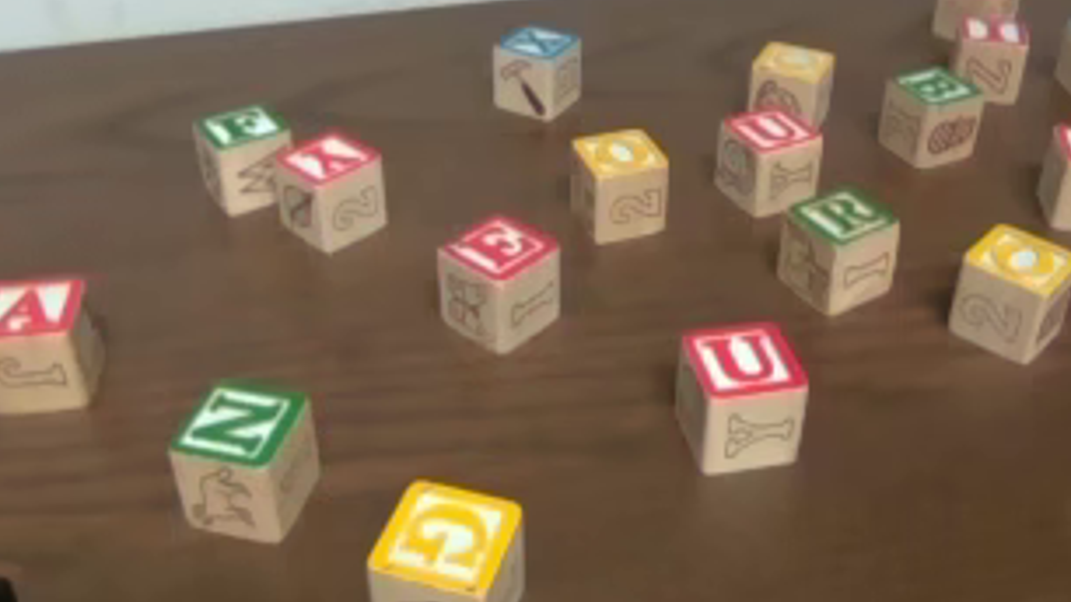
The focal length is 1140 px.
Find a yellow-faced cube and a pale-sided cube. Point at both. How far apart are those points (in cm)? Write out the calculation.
Yellow-faced cube: at (1020, 271), depth ≈ 36.7 cm
Pale-sided cube: at (453, 547), depth ≈ 27.2 cm
Difference across the image ≈ 18.5 cm
Depth difference = 36.7 - 27.2 = 9.5 cm
Total distance = sqrt(difference across the image^2 + depth difference^2) = sqrt(18.5^2 + 9.5^2) = 20.8 cm
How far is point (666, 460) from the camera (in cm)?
33.9
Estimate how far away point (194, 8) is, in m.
0.591
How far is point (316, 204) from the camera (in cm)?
41.4
